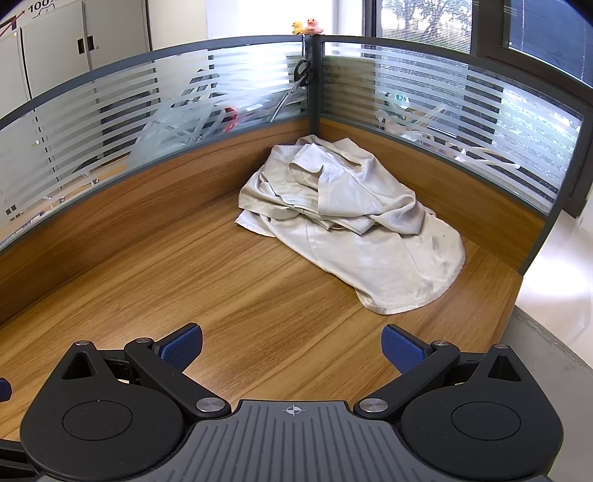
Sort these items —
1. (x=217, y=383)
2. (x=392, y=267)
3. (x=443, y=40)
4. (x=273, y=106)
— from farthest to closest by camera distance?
(x=443, y=40) → (x=273, y=106) → (x=392, y=267) → (x=217, y=383)

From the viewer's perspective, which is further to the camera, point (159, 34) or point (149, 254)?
point (159, 34)

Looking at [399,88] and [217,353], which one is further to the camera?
[399,88]

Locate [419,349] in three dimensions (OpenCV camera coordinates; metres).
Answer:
(0.044, 0.035, 0.087)

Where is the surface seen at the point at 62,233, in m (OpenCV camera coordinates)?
(-0.431, -0.035, 0.366)

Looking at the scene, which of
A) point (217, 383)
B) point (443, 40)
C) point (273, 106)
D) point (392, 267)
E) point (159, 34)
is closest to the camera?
point (217, 383)

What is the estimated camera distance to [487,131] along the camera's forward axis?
0.338 meters

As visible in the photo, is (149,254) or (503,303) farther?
(149,254)

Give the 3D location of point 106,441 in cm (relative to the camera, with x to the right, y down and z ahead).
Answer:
(-3.7, 3.7, 3.4)

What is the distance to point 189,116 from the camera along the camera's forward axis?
44.0 centimetres

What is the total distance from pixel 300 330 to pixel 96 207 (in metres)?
0.419

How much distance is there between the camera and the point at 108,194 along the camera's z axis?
407mm

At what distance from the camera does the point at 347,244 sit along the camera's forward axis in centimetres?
44.1

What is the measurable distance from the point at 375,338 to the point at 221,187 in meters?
0.423

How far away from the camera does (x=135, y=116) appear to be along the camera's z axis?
1.225ft

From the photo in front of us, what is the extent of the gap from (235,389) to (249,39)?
57.8 centimetres

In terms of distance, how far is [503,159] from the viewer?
1.104 feet

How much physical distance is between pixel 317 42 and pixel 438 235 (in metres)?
0.475

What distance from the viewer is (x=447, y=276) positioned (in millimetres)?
378

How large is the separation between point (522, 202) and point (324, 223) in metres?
0.349

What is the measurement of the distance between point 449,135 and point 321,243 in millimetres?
300

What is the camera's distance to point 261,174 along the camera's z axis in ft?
1.706

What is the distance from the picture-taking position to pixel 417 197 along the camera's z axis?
0.499 metres
